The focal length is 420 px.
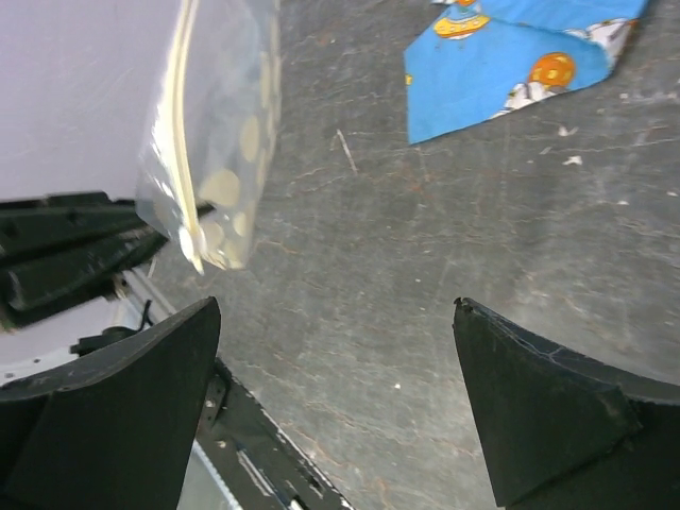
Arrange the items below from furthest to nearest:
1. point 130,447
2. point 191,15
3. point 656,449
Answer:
point 191,15
point 130,447
point 656,449

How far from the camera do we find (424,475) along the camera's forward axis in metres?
0.342

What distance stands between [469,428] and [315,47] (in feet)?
1.533

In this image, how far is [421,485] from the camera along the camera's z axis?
1.124ft

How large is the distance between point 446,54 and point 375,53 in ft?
0.315

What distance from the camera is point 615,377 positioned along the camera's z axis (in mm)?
78

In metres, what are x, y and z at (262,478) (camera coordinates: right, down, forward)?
(-0.087, 0.251, 0.464)

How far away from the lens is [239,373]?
0.525 m

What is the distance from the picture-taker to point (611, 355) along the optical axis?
26.9 cm

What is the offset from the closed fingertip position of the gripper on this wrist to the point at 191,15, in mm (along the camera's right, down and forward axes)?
(-68, -130, 43)

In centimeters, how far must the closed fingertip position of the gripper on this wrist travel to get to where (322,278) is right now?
30.5

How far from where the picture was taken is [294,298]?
47.8 centimetres

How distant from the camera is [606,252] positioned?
28.0cm

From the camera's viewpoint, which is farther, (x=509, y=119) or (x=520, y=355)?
(x=509, y=119)

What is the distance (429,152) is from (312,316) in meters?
0.209

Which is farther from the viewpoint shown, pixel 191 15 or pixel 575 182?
pixel 575 182

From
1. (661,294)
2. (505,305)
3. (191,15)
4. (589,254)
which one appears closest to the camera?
(191,15)

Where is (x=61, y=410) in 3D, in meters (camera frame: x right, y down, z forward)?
(-0.044, 0.024, 0.065)

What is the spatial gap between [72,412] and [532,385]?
0.289 feet

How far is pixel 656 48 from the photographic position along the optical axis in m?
0.278

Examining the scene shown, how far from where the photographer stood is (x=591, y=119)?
0.977 feet

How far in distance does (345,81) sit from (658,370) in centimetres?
40.0

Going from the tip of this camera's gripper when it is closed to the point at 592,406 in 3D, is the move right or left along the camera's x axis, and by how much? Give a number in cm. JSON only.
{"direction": "right", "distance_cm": 4.3}

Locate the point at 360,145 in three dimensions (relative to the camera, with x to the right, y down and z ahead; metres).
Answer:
(0.022, -0.120, 0.446)

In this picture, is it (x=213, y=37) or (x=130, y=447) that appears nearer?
(x=130, y=447)

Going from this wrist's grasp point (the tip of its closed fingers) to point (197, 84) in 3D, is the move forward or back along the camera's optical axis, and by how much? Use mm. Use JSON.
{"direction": "forward", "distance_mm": 61}

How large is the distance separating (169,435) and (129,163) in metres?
0.741
